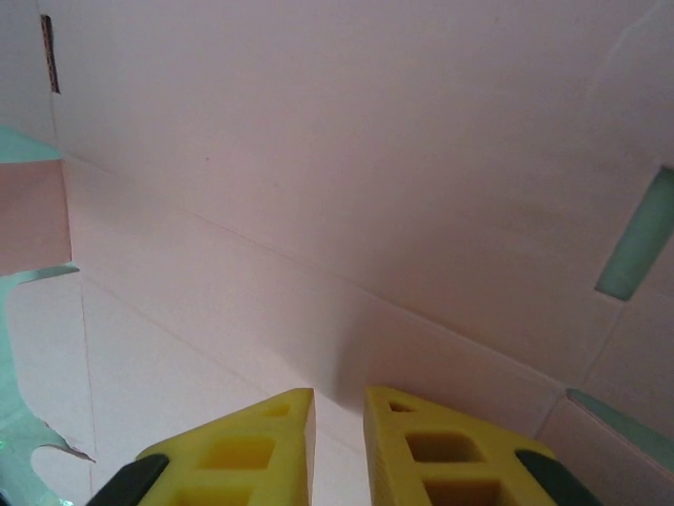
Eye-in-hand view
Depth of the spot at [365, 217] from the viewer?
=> About 0.08 m.
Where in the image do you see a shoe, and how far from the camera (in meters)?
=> No shoe in view.
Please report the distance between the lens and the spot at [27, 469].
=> About 0.25 m.
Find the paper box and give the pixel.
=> [348, 158]
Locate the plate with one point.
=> No plate in this image.
